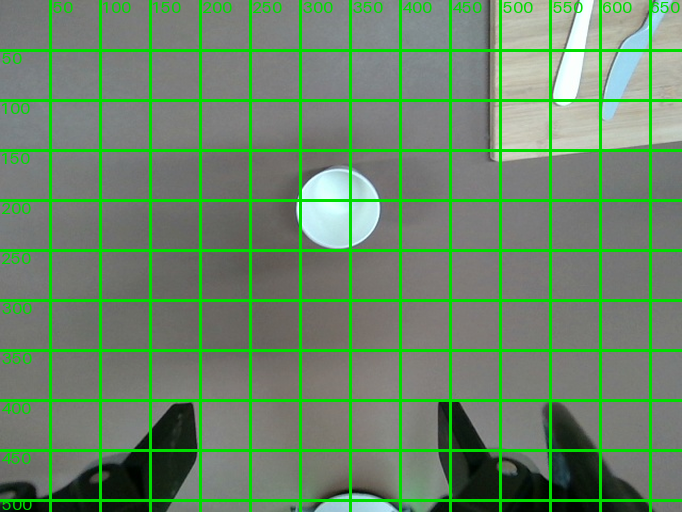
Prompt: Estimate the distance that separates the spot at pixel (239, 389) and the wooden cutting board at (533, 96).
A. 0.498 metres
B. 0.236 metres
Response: A.

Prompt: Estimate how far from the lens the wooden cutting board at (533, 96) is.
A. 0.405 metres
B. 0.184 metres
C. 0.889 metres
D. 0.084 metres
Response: A.

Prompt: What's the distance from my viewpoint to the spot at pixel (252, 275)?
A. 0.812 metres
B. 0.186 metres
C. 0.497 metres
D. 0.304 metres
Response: C.

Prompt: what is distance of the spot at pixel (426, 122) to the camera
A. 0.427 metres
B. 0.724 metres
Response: A.

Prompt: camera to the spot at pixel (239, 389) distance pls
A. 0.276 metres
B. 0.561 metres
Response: B.

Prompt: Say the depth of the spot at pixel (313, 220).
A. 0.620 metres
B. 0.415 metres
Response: B.

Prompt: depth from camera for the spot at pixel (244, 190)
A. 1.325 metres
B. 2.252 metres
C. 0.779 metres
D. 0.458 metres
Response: D.

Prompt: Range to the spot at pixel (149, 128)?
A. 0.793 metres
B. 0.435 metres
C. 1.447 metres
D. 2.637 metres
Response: B.

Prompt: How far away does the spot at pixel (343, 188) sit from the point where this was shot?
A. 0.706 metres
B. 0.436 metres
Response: B.

